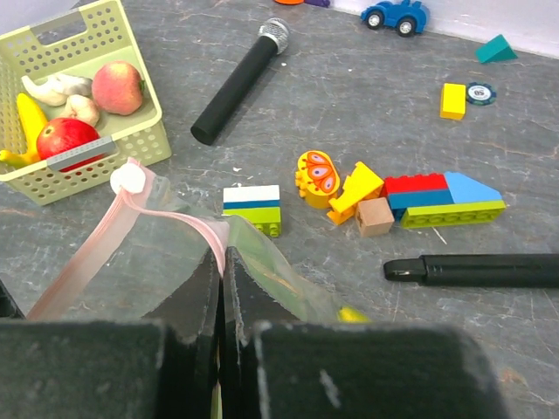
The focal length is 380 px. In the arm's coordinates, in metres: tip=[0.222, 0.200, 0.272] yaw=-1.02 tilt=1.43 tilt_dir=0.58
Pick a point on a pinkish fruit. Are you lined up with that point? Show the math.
Pinkish fruit: pixel (118, 87)
Where the gripper would land if lowered straight down: (264, 362)
Error right in the image: about -0.178 m
Error up in the image: about 0.345 m
Image right, in the arm's axes = (cos(yaw), sin(yaw)) = (cos(-1.02), sin(-1.02)) = (0.523, -0.852)
Image up, in the arm's axes = (-sin(yaw), cos(yaw)) = (0.852, 0.523)
Move = error right * image right + error up * image up = -0.178 * (0.523, -0.852) + 0.345 * (0.852, 0.523) = (0.201, 0.332) m
Goal = tip + move = (0.222, 0.200) + (0.201, 0.332) = (0.423, 0.532) m
Distance to move = sqrt(0.201^2 + 0.332^2) = 0.388 m
Lined up (within 0.02 m)? 0.388 >= 0.02, so no
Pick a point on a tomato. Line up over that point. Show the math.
Tomato: pixel (60, 136)
Where the gripper would land if lowered straight down: (264, 362)
Error right in the image: about -0.230 m
Error up in the image: about 0.249 m
Image right, in the arm's axes = (cos(yaw), sin(yaw)) = (cos(-1.02), sin(-1.02)) = (0.523, -0.852)
Image up, in the arm's axes = (-sin(yaw), cos(yaw)) = (0.852, 0.523)
Move = error right * image right + error up * image up = -0.230 * (0.523, -0.852) + 0.249 * (0.852, 0.523) = (0.092, 0.326) m
Goal = tip + move = (0.222, 0.200) + (0.092, 0.326) = (0.314, 0.526) m
Distance to move = sqrt(0.092^2 + 0.326^2) = 0.339 m
Already lined up (within 0.02 m)? 0.339 >= 0.02, so no
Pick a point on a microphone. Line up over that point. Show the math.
Microphone: pixel (500, 270)
Where the gripper would land if lowered straight down: (264, 362)
Error right in the image: about 0.228 m
Error up in the image: about 0.073 m
Image right, in the arm's axes = (cos(yaw), sin(yaw)) = (cos(-1.02), sin(-1.02)) = (0.523, -0.852)
Image up, in the arm's axes = (-sin(yaw), cos(yaw)) = (0.852, 0.523)
Move = error right * image right + error up * image up = 0.228 * (0.523, -0.852) + 0.073 * (0.852, 0.523) = (0.181, -0.156) m
Goal = tip + move = (0.222, 0.200) + (0.181, -0.156) = (0.403, 0.044) m
Distance to move = sqrt(0.181^2 + (-0.156)^2) = 0.239 m
Already lined up (within 0.02 m)? 0.239 >= 0.02, so no
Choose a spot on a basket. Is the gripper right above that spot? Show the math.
Basket: pixel (151, 143)
Where the gripper would land if lowered straight down: (264, 362)
Error right in the image: about -0.126 m
Error up in the image: about 0.252 m
Image right, in the arm's axes = (cos(yaw), sin(yaw)) = (cos(-1.02), sin(-1.02)) = (0.523, -0.852)
Image up, in the arm's axes = (-sin(yaw), cos(yaw)) = (0.852, 0.523)
Move = error right * image right + error up * image up = -0.126 * (0.523, -0.852) + 0.252 * (0.852, 0.523) = (0.149, 0.239) m
Goal = tip + move = (0.222, 0.200) + (0.149, 0.239) = (0.371, 0.439) m
Distance to move = sqrt(0.149^2 + 0.239^2) = 0.282 m
Lined up (within 0.02 m)? 0.282 >= 0.02, so no
